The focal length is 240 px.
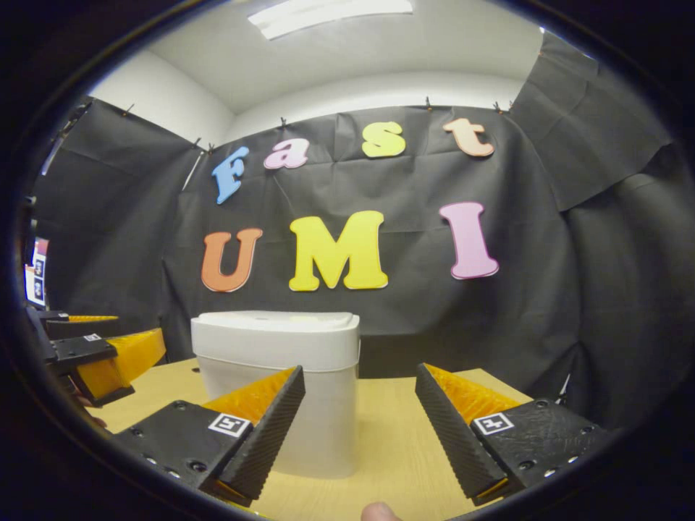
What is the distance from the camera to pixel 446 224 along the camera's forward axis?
0.73m

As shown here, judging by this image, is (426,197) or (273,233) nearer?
(426,197)

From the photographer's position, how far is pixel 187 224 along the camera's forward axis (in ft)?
3.16

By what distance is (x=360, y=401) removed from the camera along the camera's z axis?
51.1 centimetres

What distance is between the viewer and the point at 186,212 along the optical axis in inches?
38.79

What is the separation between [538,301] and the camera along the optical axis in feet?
1.89

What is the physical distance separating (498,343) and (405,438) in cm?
50.5

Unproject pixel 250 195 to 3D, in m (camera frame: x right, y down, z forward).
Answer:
(-0.451, -0.346, 0.964)

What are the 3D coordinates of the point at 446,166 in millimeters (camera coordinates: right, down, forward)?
(381, -427, 775)

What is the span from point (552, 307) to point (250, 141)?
1.69m

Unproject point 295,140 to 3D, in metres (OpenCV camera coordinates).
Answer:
(-0.269, -0.684, 0.995)

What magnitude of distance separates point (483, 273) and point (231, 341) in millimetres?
709

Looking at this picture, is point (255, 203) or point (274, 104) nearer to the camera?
point (255, 203)

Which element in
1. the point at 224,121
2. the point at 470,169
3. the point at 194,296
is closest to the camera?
the point at 470,169

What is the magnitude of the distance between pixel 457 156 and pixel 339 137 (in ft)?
1.75

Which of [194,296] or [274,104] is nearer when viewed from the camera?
[194,296]

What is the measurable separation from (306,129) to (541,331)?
144.7cm

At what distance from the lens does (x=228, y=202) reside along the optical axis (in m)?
0.98

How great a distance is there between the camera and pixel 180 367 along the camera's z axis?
0.62 metres

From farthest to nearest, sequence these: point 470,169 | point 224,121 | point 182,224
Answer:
point 224,121 → point 182,224 → point 470,169

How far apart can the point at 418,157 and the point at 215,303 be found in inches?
43.03

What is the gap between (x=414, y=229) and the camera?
763mm

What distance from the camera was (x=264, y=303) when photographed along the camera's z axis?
818 millimetres
